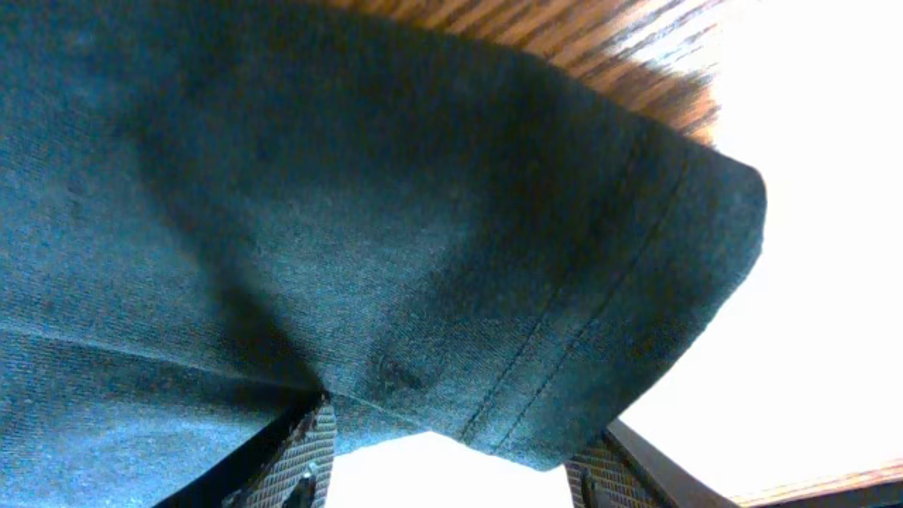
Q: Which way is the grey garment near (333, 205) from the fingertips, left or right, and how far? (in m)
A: Roughly 0.016 m to the left.
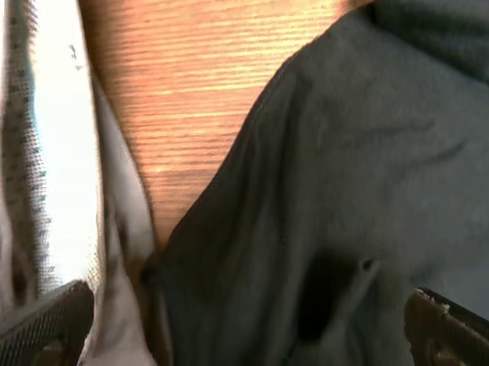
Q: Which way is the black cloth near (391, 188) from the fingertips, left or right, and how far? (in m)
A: Roughly 0.068 m to the right.
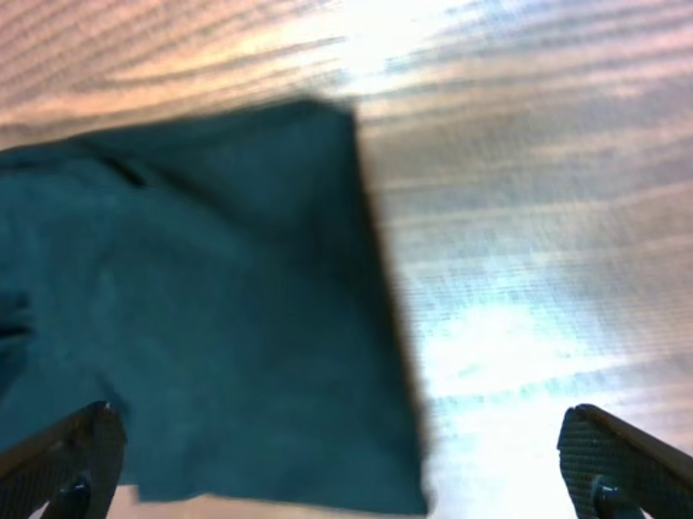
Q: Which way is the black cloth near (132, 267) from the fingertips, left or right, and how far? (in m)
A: Roughly 0.107 m to the left.
